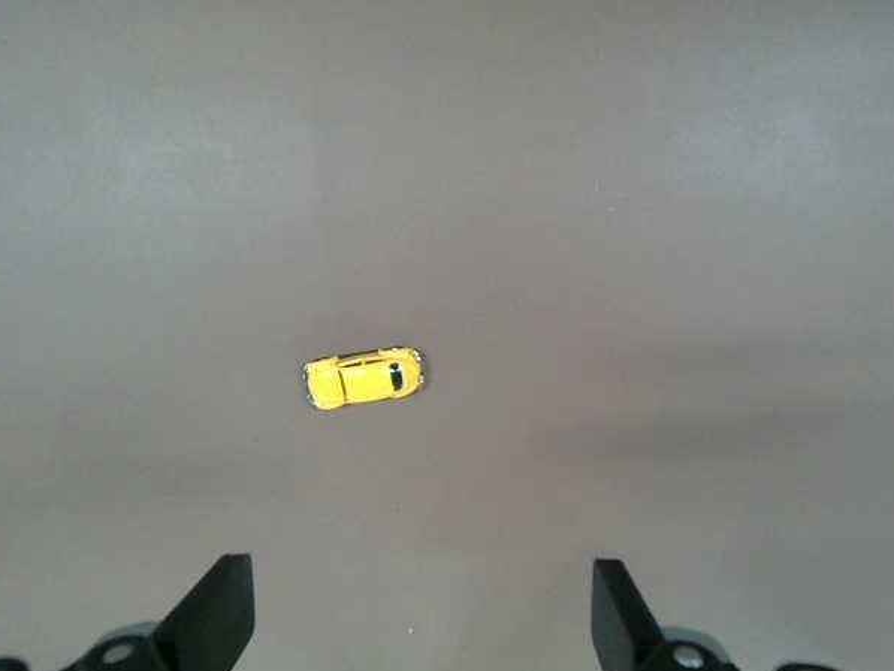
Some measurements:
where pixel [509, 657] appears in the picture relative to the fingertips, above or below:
below
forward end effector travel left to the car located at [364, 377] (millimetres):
365
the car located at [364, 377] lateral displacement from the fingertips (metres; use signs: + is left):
0.078
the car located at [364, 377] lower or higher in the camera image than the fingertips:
higher
